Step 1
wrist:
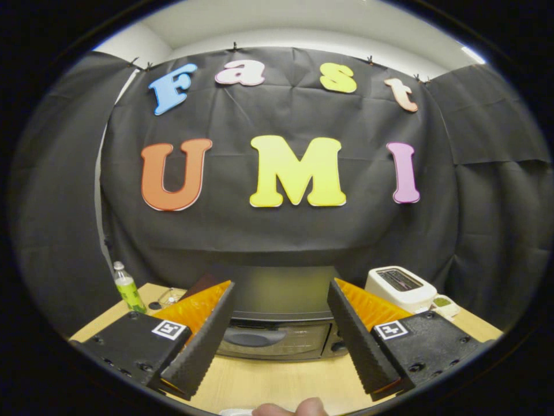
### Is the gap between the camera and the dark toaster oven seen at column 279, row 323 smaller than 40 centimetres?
yes

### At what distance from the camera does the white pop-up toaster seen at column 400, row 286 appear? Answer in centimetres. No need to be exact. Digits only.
33

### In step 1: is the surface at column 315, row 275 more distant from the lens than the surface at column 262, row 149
no

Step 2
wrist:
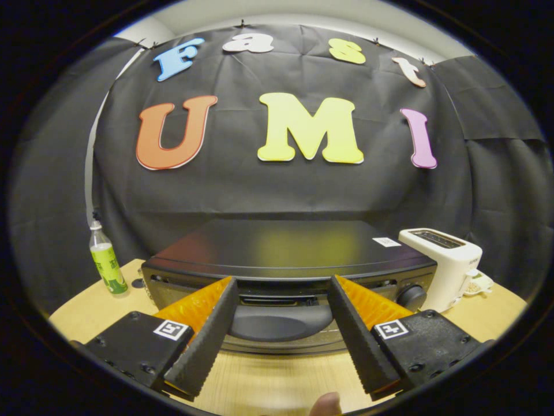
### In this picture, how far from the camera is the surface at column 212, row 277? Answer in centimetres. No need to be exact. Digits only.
14

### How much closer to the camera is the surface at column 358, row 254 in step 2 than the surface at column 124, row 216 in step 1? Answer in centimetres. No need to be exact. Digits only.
40

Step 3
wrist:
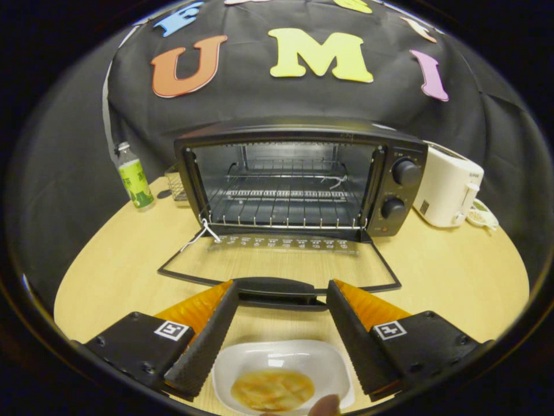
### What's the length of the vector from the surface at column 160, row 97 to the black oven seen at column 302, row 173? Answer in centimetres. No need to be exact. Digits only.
61

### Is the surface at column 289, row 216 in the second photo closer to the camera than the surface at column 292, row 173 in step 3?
no

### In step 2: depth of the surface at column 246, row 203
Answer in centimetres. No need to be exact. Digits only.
52

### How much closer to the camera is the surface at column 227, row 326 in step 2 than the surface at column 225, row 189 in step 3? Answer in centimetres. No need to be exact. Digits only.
25

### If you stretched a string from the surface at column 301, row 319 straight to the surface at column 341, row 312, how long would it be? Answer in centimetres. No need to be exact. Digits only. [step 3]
11

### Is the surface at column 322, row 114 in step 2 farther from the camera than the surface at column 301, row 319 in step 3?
yes

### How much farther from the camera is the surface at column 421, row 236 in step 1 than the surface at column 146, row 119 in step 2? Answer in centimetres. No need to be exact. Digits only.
16

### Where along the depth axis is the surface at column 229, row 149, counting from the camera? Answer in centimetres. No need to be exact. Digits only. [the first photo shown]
66

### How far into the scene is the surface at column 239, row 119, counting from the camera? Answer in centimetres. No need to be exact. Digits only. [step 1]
67

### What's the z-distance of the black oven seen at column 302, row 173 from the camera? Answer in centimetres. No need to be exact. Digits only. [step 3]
41

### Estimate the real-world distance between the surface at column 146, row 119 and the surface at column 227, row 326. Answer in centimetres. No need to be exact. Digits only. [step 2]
77

